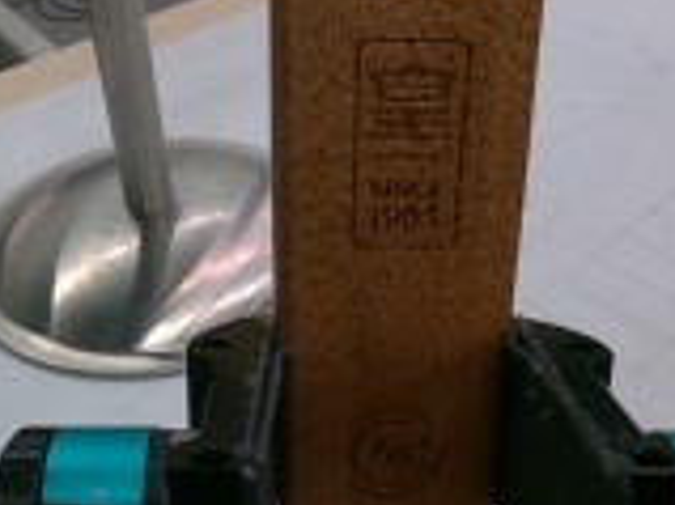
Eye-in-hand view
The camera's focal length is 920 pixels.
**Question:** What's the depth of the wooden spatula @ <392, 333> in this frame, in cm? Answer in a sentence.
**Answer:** The z-distance from the camera to the wooden spatula @ <392, 333> is 9.6 centimetres.

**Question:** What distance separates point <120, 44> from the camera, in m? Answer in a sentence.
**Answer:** The distance from the camera to point <120, 44> is 0.308 metres.

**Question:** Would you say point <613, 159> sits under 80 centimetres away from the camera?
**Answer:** Yes.

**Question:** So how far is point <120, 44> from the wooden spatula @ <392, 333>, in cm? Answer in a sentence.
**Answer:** The distance from point <120, 44> to the wooden spatula @ <392, 333> is 23.8 centimetres.

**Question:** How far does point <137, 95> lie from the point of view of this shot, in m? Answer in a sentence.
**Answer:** From the lens, point <137, 95> is about 0.322 metres away.

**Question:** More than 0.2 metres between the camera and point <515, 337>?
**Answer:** No.

